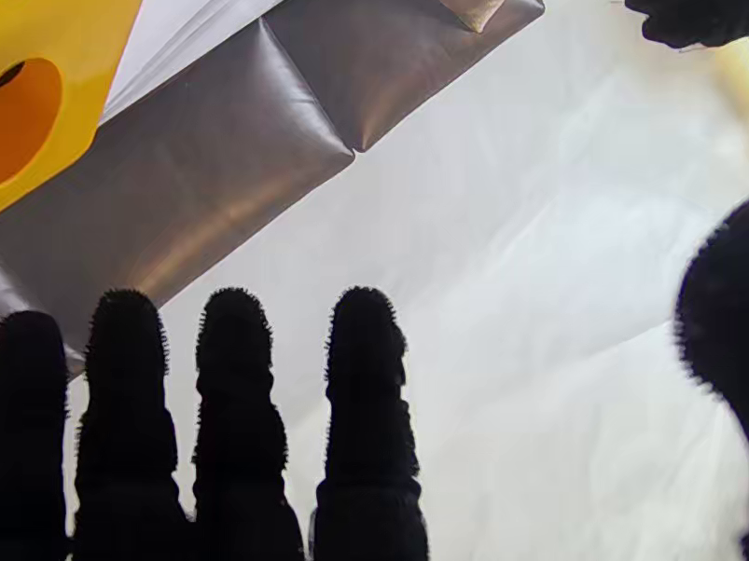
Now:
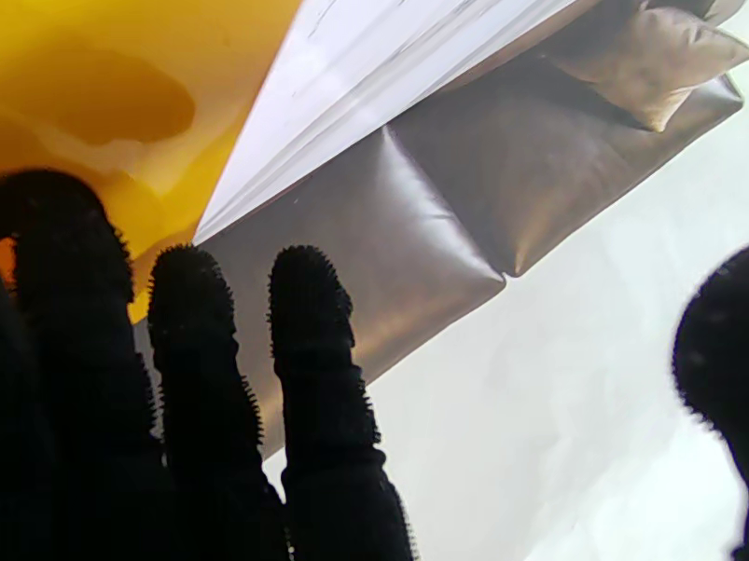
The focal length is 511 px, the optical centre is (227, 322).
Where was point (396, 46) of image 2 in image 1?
out of view
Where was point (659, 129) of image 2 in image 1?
[479, 30]
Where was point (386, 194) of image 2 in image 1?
[262, 80]
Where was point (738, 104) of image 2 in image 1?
[540, 11]
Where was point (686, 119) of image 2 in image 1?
[500, 22]
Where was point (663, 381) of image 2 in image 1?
[462, 230]
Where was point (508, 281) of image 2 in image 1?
[357, 155]
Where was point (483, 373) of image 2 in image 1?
[335, 226]
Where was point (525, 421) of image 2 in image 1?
[364, 261]
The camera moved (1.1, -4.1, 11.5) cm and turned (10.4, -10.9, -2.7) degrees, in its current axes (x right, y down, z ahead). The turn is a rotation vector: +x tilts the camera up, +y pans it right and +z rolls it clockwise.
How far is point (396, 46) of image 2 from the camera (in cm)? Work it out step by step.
In image 1: out of view, so can't triangulate
Depth ≈ 32.9 cm
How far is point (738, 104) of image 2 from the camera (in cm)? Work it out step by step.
In image 1: (540, 11)
Lens distortion: too large to triangulate
Depth ≈ 57.4 cm
